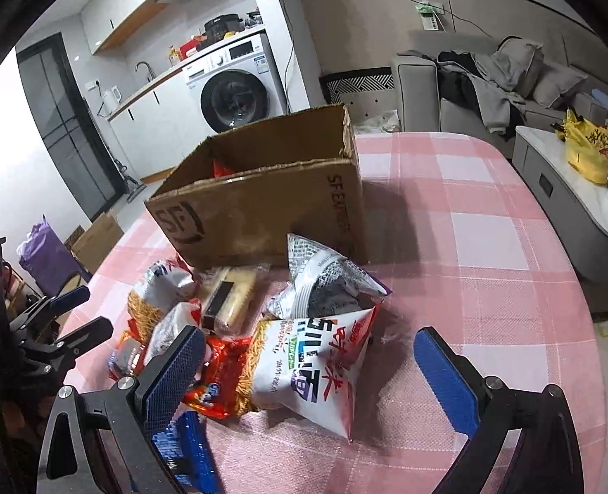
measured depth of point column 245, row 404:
14.7 cm
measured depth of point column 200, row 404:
15.3 cm
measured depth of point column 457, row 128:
112.4 cm
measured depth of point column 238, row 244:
26.6 cm
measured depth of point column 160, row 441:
13.8 cm
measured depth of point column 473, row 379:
6.0 cm
